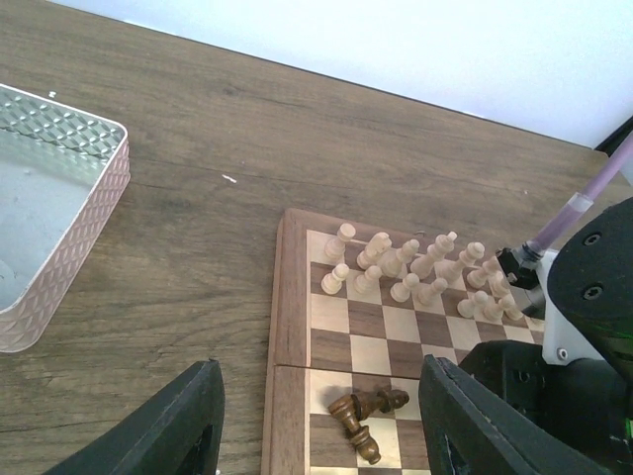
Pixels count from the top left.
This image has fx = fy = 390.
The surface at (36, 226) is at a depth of 28.1 centimeters.
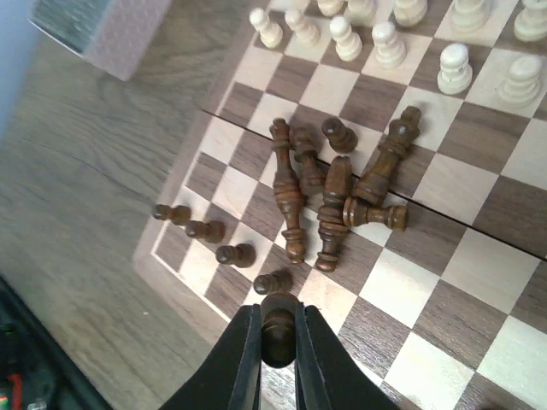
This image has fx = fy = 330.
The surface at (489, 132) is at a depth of 16.3 centimeters.
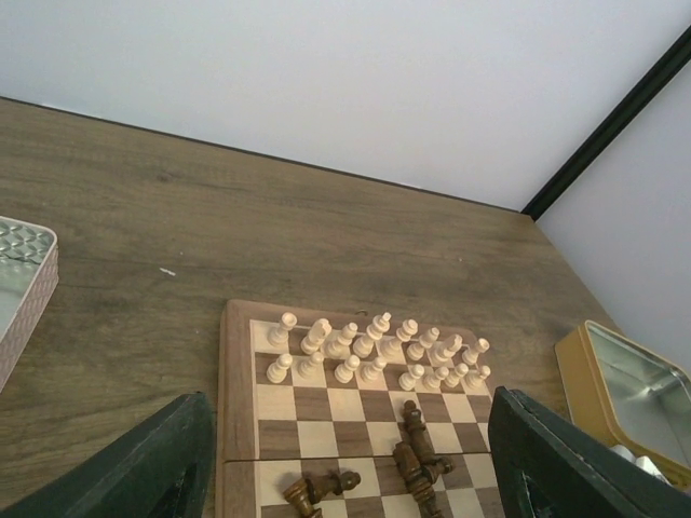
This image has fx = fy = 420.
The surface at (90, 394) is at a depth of 30.0 centimeters.
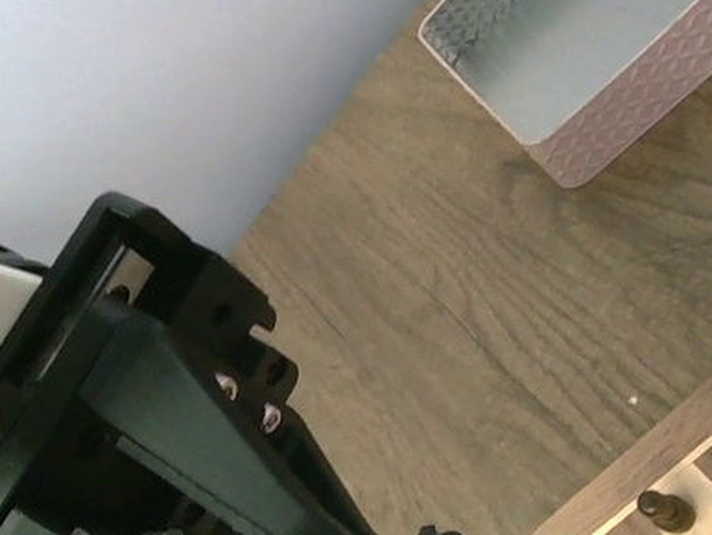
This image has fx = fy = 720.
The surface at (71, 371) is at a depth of 13.0 centimeters.
